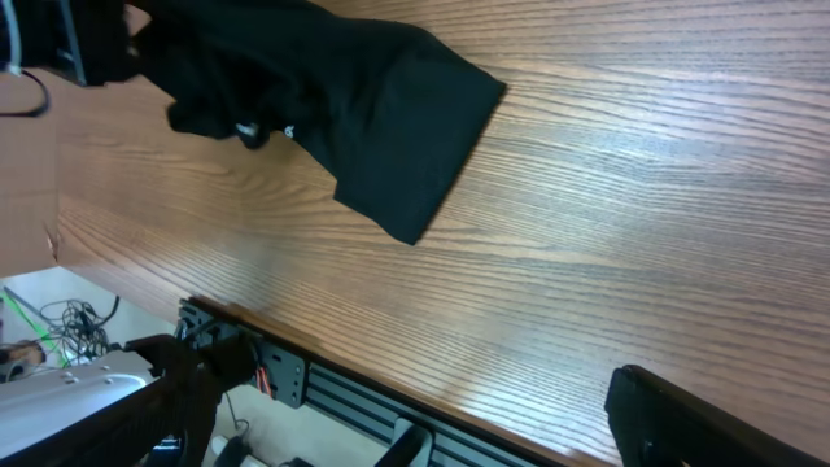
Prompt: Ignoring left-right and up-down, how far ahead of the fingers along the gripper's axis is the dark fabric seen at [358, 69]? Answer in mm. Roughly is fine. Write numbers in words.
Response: three hundred ninety-one millimetres

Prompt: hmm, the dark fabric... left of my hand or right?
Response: left

